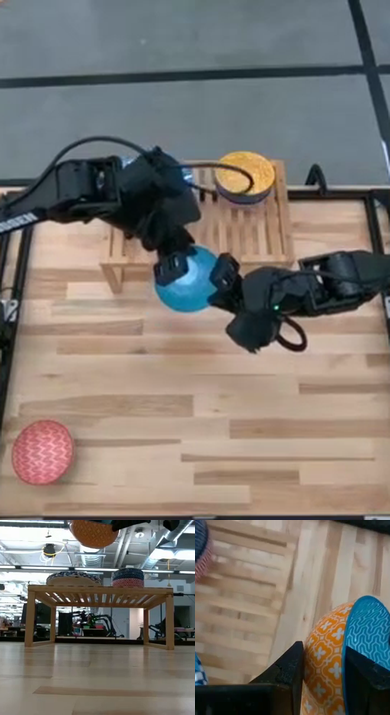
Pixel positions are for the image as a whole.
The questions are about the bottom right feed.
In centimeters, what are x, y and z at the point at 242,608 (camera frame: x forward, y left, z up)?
(26.0, 7.2, 1.3)

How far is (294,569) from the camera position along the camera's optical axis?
0.48 metres

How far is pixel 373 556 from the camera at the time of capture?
513 mm

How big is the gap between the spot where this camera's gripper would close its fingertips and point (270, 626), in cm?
15.4

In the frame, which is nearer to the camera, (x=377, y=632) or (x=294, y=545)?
(x=377, y=632)

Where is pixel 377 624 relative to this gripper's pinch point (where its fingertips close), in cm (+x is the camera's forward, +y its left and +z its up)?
(3.5, -5.5, 1.4)

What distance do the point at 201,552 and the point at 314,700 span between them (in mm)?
213

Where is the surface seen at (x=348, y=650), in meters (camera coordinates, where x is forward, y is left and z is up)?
(0.087, -0.028, -0.017)

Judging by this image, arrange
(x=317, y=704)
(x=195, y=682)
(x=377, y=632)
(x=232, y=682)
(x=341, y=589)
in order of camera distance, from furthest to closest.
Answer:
(x=341, y=589), (x=232, y=682), (x=195, y=682), (x=377, y=632), (x=317, y=704)

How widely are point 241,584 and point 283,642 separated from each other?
0.20 meters

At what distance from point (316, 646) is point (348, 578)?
43.7 centimetres

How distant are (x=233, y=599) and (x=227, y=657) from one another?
0.273 ft

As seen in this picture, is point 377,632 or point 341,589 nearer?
point 377,632

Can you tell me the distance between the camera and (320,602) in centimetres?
45.8

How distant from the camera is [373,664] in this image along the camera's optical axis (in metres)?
0.07

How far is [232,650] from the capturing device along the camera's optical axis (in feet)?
0.79

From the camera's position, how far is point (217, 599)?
261 millimetres

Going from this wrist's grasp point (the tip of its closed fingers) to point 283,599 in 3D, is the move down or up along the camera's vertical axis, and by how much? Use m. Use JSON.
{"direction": "up", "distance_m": 0.047}

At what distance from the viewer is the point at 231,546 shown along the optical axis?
0.949ft

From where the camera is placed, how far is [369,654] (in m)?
0.14

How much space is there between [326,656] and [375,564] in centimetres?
51.0

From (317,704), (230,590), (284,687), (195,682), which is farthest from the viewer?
(230,590)

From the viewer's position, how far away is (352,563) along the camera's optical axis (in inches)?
19.70

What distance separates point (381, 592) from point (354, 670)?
473 millimetres

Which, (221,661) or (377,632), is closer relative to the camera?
(377,632)

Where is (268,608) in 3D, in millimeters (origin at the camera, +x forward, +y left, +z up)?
(263, 35, 14)

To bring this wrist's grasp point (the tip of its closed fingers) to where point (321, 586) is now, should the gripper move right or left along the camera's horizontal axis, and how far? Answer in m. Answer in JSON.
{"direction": "right", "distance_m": 0.062}
